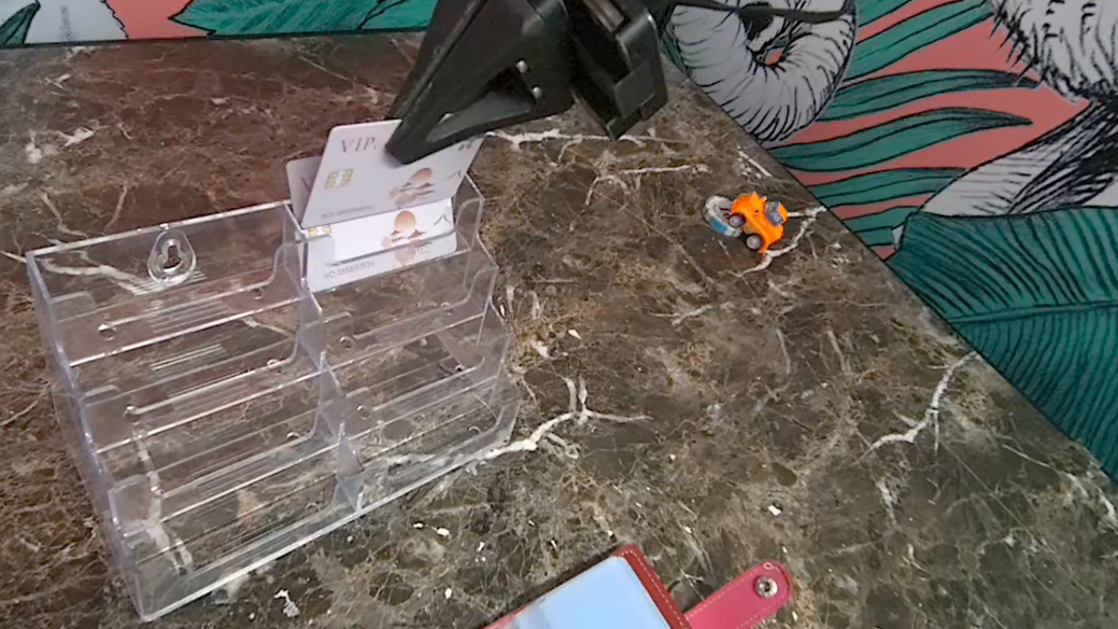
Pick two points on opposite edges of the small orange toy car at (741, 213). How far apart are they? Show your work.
Actual size: about 6.5 cm
Endpoints: (711, 198), (782, 234)
Size in the image = sqrt((782 - 711)^2 + (234 - 198)^2) = 80 px
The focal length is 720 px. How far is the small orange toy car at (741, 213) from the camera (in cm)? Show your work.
Distance from the camera = focal length * actual size / size in the image = 720 * 6.5 / 80 = 58.5 cm
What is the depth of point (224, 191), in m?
0.450
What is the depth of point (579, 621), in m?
0.340
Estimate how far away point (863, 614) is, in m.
0.410
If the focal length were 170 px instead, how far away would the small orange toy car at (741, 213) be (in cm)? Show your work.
Distance from the camera = focal length * actual size / size in the image = 170 * 6.5 / 80 = 13.8 cm
